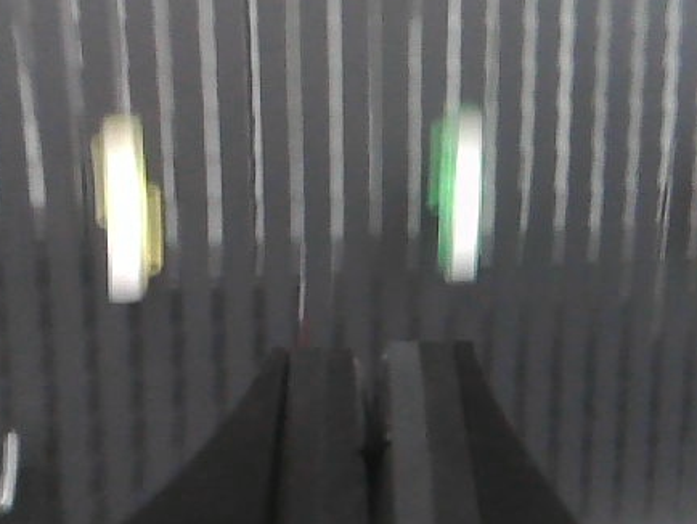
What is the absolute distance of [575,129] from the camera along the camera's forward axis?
1.089 ft

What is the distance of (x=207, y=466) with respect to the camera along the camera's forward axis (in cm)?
8.3

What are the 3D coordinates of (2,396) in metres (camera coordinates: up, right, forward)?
(-0.050, -0.132, 0.312)

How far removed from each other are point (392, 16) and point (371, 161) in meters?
0.059

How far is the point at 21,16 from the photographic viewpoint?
0.285 m

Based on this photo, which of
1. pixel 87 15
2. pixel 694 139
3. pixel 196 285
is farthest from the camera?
pixel 694 139

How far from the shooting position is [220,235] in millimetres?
314

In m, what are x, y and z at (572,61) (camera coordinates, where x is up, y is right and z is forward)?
(0.084, 0.094, 0.328)

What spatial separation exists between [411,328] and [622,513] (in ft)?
0.446

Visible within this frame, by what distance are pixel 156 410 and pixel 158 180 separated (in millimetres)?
92

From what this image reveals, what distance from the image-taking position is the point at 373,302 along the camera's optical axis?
33.2 cm

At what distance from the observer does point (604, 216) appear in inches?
13.41

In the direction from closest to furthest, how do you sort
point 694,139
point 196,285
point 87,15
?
1. point 87,15
2. point 196,285
3. point 694,139

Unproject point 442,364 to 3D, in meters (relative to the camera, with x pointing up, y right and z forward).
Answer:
(-0.013, 0.012, 0.105)

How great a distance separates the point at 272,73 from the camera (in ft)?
1.009

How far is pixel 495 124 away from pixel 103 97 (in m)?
0.156

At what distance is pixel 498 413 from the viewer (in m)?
0.095

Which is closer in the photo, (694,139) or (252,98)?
(252,98)

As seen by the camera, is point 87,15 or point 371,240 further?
point 371,240

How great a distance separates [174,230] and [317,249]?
0.057 m

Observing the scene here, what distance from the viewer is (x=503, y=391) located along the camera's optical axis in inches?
13.78

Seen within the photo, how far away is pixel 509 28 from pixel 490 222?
0.081 m
